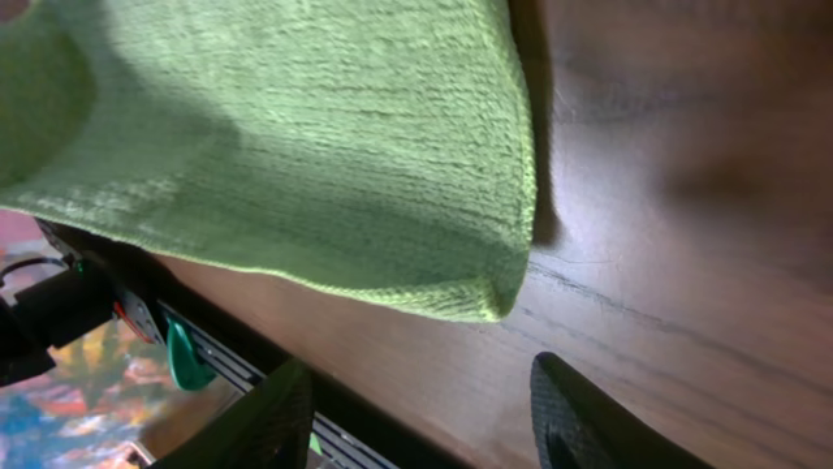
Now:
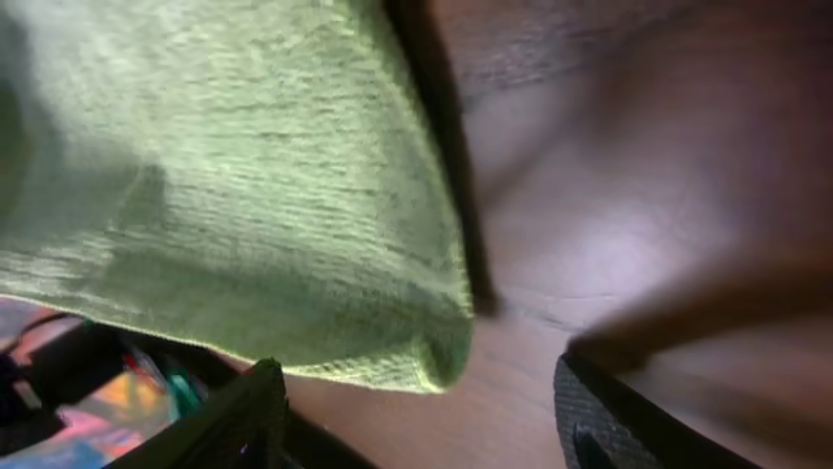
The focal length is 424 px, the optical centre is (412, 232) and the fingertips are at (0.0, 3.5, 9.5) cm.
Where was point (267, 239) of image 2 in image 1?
[337, 200]
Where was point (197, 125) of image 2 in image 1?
[291, 98]
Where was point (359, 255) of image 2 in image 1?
[432, 217]
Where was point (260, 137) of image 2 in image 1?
[360, 113]
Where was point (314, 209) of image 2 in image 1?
[395, 176]
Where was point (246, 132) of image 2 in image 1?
[345, 108]
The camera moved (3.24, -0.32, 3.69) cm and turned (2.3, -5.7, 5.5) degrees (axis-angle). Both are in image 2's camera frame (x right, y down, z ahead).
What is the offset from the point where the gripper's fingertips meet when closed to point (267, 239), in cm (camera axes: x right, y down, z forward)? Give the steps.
Same point in image 1: (337, 200)
Lens distortion: small
Without the rotation = (337, 200) rotated by (-2.3, 5.7, -5.5) degrees = (378, 223)
Disparity in x = 378 - 267 = 111 px
Pixels from centre = 378 - 412 = -34 px
Depth = (focal length × move right - pixels from centre × move ahead) / disparity = (424 × 3.24 - (-34) × 3.69) / 111 = (1373.76 - (-125.46)) / 111 = 1499.22 / 111 = 13.5 cm
Right of the camera = (x - centre x) × depth / focal length = (267 - 412) × 13.5 / 424 = -4.6 cm
Down from the camera = (y - centre y) × depth / focal length = (239 - 232) × 13.5 / 424 = 0.2 cm
From the fingertips = (right, down, depth) - fingertips = (-4.6, 0.2, 13.5) - (0.0, 3.5, 9.5) = (-4.6, -3.3, 4.0) cm
Is that point where the fingertips would close? no
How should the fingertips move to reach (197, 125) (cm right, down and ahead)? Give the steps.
Same point in image 1: (291, 98)
Lens distortion: small
Without the rotation = (291, 98) rotated by (-2.3, 5.7, -5.5) degrees = (326, 129)
Disparity in x = 326 - 197 = 129 px
Pixels from centre = 326 - 412 = -86 px
Depth = (focal length × move right - pixels from centre × move ahead) / disparity = (424 × 3.24 - (-86) × 3.69) / 129 = (1373.76 - (-317.34)) / 129 = 1691.1 / 129 = 13.1 cm
Right of the camera = (x - centre x) × depth / focal length = (197 - 412) × 13.1 / 424 = -6.6 cm
Down from the camera = (y - centre y) × depth / focal length = (125 - 232) × 13.1 / 424 = -3.3 cm
From the fingertips = (right, down, depth) - fingertips = (-6.6, -3.3, 13.1) - (0.0, 3.5, 9.5) = (-6.6, -6.8, 3.6) cm
Is that point where the fingertips would close? no
